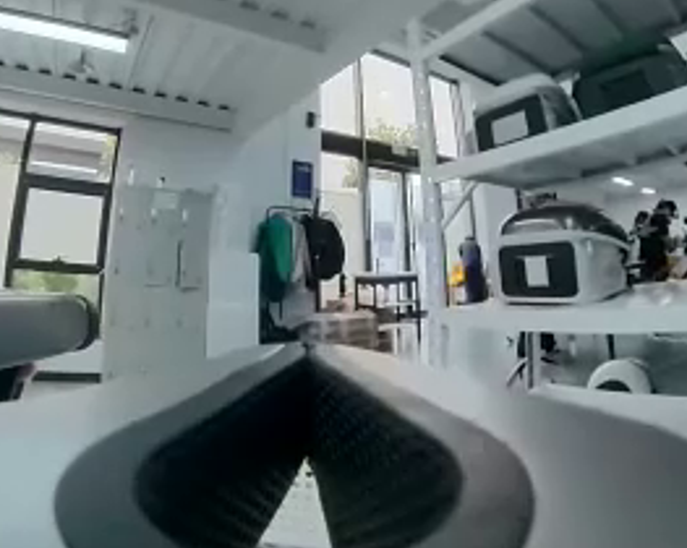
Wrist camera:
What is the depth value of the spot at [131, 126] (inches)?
126.4 in
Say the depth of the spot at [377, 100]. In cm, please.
478.7 cm
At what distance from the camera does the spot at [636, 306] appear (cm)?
76.0 cm
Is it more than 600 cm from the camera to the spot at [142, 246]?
nope
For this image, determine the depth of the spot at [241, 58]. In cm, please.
274.9 cm
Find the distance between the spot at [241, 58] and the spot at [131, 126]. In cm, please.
133.0 cm
